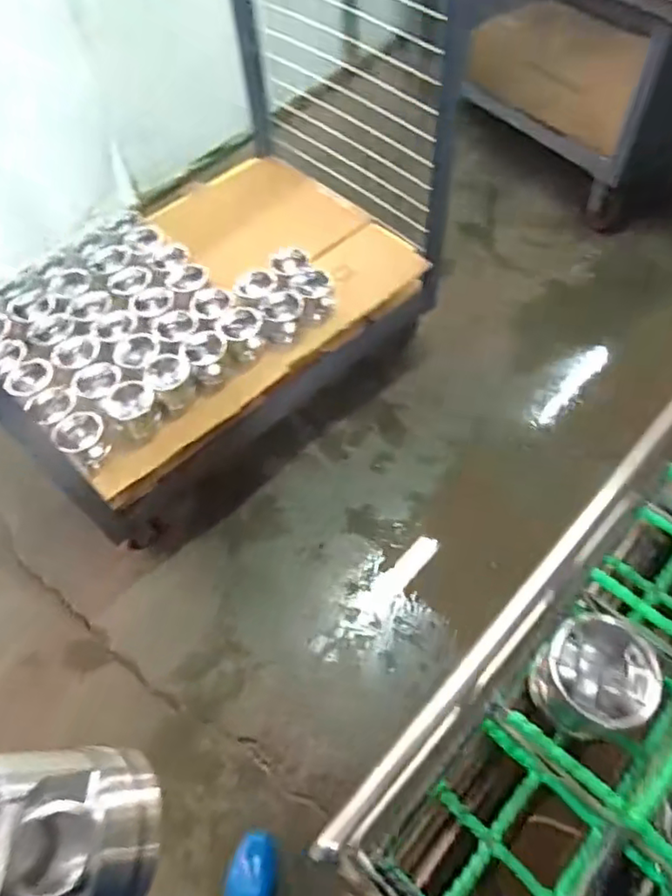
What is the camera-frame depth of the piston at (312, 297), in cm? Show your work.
Edge pixels: (303, 268), (326, 319)
True size across the line of sight: about 13.1 cm
Size in pixels = sqrt((326 - 303)^2 + (319 - 268)^2) = 56 px
Focal length: about 590 px
Depth = focal length * true size / size in pixels = 590 * 13.1 / 56 = 138.0 cm
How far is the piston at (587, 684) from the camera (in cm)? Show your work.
Edge pixels: (527, 676), (663, 676)
True size across the line of sight: about 12.7 cm
Size in pixels = 663 - 527 = 136 px
Depth = focal length * true size / size in pixels = 590 * 12.7 / 136 = 55.1 cm
